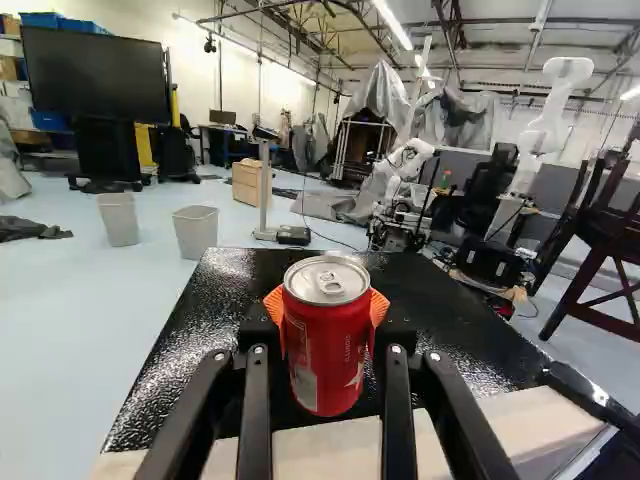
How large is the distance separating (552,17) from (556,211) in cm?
464.4

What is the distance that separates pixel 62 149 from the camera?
13.454 feet

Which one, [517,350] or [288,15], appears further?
[288,15]

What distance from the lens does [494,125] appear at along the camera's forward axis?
3.375 meters

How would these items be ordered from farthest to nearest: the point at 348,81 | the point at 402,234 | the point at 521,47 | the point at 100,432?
the point at 348,81, the point at 521,47, the point at 402,234, the point at 100,432

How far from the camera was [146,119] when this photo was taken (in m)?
2.831

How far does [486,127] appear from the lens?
3.381m

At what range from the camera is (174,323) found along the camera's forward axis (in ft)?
0.904

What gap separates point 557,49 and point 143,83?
8.398 m

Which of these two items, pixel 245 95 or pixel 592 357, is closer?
pixel 592 357

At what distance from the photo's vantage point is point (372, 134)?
4845 millimetres

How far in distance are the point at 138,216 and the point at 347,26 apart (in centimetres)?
671.3

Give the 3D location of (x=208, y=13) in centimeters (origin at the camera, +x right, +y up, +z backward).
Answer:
(-260.7, 512.4, -503.4)

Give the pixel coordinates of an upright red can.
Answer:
(326,350)

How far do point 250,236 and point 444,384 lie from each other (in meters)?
2.551

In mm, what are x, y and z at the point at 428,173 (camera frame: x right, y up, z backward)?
(1252, 965, -3006)

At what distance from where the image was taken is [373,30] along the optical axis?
592.3 cm

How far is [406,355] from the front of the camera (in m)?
0.126
